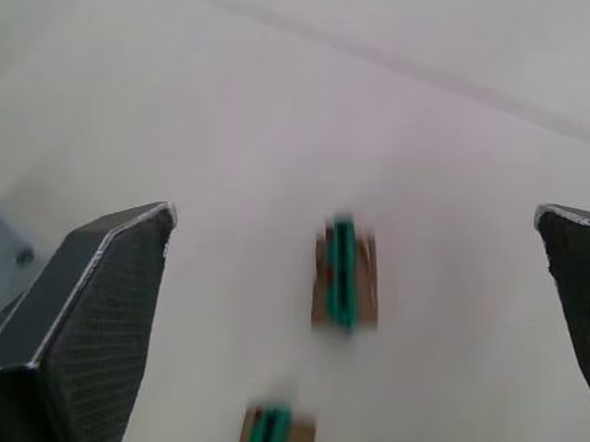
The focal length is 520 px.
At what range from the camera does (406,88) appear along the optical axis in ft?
0.79

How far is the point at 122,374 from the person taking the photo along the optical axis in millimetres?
79

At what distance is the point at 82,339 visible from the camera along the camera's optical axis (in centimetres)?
6.6

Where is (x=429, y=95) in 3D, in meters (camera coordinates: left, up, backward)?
(-0.061, 0.057, -0.236)

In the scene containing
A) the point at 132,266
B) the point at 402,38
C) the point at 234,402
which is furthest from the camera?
the point at 402,38

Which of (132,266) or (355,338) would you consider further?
(355,338)

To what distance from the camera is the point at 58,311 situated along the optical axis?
0.207 feet

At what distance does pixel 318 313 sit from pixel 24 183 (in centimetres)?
15.9

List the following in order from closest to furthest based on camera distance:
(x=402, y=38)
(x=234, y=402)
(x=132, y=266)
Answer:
(x=132, y=266)
(x=234, y=402)
(x=402, y=38)

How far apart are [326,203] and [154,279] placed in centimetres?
12.7

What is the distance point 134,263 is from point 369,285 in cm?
12.2

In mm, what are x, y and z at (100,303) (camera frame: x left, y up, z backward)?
(25, -11, -71)

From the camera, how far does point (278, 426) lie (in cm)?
17.5

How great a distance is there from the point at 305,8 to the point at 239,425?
0.21 metres

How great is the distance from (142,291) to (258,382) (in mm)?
110

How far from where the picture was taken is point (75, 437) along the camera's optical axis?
0.213 ft

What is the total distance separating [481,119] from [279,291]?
0.11m

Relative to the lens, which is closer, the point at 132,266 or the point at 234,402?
the point at 132,266

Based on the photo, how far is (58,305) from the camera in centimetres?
6.4

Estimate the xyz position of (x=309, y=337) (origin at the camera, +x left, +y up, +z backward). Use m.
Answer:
(-0.005, -0.041, -0.192)

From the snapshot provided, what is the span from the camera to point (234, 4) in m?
0.29

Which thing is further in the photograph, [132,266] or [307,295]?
[307,295]

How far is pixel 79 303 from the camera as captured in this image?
0.215 ft
